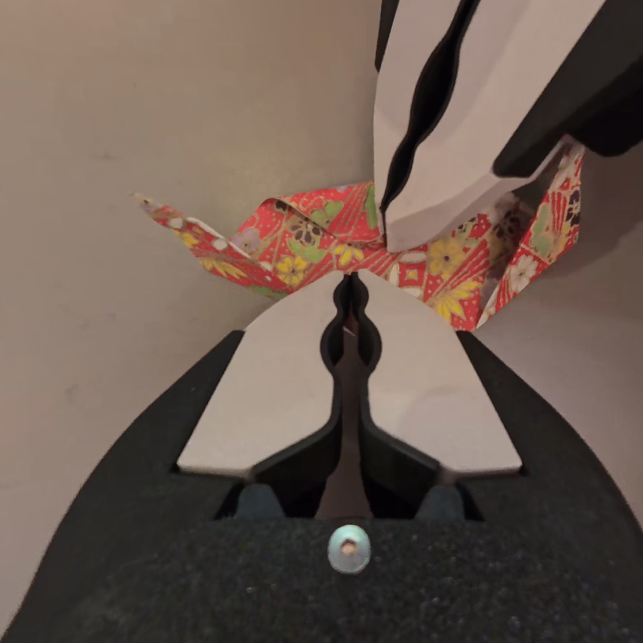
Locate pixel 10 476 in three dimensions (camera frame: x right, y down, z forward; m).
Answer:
(-0.125, 0.062, 0.165)

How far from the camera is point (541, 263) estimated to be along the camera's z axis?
0.127 m

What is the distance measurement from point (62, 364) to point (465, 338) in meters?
0.162

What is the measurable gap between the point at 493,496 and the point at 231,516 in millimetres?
43

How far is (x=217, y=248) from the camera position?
0.439 ft

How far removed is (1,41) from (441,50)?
199 millimetres

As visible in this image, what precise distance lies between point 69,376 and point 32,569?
78 mm

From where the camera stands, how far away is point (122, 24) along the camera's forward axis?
0.160 m

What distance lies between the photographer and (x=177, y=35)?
156 mm

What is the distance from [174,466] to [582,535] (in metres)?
0.067

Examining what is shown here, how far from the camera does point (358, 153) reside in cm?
14.5

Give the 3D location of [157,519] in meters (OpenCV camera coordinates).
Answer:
(-0.025, 0.031, 0.061)

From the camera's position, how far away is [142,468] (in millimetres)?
68

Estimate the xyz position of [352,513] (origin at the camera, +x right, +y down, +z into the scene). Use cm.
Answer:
(1.4, 7.4, 14.4)

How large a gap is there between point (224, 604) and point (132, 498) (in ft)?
0.084

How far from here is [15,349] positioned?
16.5cm

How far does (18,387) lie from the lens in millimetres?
165

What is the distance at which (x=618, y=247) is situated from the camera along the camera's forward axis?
12.9 centimetres
